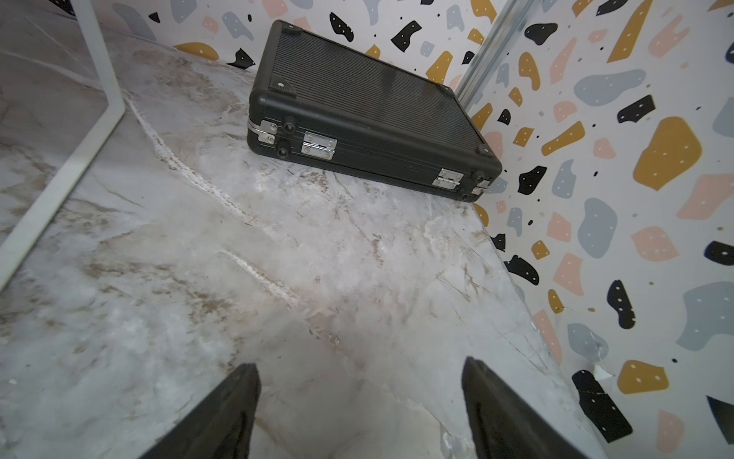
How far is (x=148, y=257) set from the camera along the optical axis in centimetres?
17.1

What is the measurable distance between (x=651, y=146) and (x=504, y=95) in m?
0.211

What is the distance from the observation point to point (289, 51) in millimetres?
299

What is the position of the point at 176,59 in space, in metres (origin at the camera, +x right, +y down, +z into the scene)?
(-0.229, -0.194, 0.316)

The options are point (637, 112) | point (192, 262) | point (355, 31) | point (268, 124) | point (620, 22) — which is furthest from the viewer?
point (355, 31)

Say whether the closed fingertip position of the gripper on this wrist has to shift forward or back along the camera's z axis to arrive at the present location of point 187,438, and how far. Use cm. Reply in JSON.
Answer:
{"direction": "back", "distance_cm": 3.3}

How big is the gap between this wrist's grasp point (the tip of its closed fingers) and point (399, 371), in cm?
10.5

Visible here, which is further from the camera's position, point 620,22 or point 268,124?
point 620,22

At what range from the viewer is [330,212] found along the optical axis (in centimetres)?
25.3

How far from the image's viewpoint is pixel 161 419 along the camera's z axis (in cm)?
12.9

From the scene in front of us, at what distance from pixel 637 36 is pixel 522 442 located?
401mm

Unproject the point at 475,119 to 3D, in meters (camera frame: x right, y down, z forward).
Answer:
(0.205, -0.183, 0.462)

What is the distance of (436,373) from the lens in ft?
0.638

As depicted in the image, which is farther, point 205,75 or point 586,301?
point 205,75

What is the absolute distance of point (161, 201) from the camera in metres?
0.198

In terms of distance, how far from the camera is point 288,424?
0.146 meters

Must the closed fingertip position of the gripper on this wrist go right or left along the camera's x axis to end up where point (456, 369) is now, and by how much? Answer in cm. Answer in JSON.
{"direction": "right", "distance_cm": 7.4}

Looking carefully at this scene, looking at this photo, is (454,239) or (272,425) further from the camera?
(454,239)

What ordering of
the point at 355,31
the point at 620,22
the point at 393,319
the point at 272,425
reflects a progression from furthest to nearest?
the point at 355,31
the point at 620,22
the point at 393,319
the point at 272,425

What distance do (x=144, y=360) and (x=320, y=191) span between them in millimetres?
180

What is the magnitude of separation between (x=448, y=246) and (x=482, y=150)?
0.404ft

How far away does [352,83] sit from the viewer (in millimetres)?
307

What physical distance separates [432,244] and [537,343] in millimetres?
133

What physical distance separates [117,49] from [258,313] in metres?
0.335

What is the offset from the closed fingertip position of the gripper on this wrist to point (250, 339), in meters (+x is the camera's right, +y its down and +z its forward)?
(-0.072, 0.016, 0.069)

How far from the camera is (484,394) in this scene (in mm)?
82

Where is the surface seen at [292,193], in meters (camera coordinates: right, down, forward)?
(-0.068, -0.031, 0.252)
